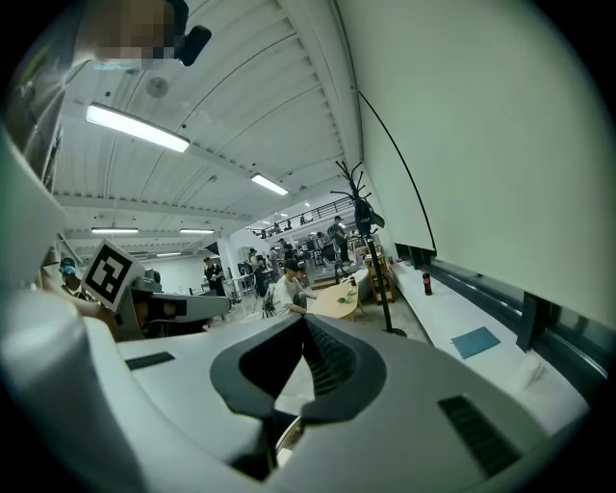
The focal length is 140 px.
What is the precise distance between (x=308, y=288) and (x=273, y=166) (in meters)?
3.247

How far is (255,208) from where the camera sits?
4.481 meters

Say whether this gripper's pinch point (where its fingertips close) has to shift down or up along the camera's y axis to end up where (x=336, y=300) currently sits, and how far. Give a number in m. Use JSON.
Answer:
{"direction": "down", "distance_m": 0.536}

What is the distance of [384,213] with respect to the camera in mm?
2567

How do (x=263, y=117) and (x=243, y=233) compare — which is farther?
(x=243, y=233)

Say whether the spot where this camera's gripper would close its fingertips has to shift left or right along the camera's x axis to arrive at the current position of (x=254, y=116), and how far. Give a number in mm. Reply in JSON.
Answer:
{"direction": "left", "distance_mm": 674}

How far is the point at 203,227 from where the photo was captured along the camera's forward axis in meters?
4.225

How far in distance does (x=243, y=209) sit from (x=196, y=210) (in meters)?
1.376

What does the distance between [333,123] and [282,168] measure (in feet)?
4.482

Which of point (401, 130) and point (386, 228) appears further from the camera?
point (386, 228)

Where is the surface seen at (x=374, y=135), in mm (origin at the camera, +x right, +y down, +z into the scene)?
(806, -1289, 1382)

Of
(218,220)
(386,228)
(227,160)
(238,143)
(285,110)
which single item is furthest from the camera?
(218,220)

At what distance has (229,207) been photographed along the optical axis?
3.854m

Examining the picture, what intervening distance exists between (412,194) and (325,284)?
2.960m

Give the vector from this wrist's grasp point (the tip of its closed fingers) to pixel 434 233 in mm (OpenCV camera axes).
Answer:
(984, -139, 792)

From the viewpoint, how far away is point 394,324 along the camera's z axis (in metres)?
1.339

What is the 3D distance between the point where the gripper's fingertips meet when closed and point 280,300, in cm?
185.5

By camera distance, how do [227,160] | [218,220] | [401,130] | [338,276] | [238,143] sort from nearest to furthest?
[401,130]
[238,143]
[227,160]
[338,276]
[218,220]

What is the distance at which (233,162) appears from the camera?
2222mm

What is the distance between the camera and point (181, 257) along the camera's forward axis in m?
4.123

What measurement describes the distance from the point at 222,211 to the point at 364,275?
4.083 meters

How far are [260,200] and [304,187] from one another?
1514 mm

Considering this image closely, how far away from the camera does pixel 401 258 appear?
2445mm

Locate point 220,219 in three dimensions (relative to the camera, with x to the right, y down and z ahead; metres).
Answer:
(-2.601, -0.785, 4.037)

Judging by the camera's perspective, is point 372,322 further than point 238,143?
No

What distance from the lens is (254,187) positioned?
328.6 cm

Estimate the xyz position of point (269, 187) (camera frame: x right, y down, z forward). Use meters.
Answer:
(-0.756, -1.198, 2.869)
